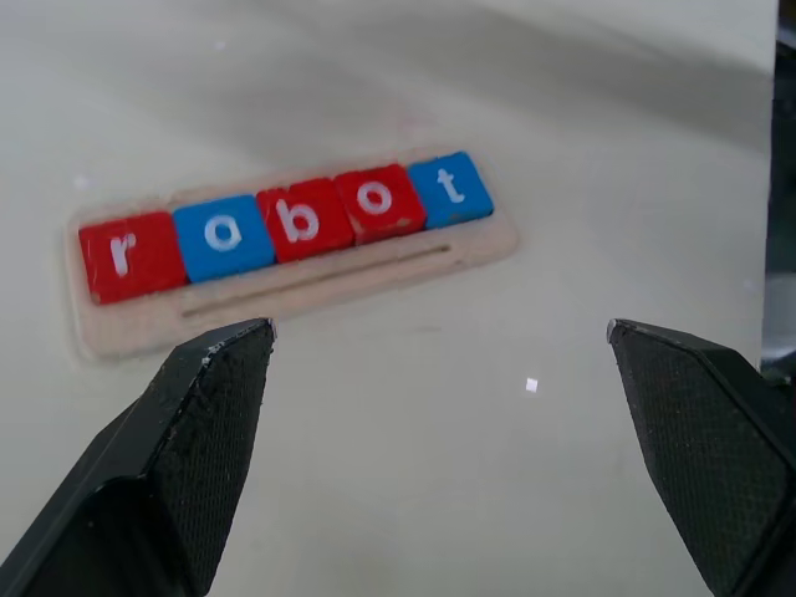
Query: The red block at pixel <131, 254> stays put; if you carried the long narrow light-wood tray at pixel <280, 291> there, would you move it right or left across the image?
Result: left
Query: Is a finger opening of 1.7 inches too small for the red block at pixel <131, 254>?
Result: no
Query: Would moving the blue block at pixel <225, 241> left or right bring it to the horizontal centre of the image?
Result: right
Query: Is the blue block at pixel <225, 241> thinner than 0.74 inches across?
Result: no
